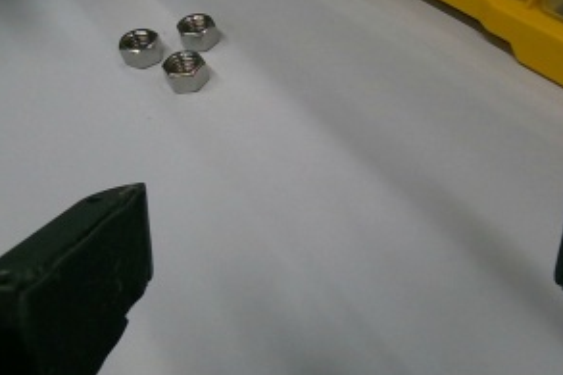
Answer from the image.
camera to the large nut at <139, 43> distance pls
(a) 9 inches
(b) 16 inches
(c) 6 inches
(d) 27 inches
a
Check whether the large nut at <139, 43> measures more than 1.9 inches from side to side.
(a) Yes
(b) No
b
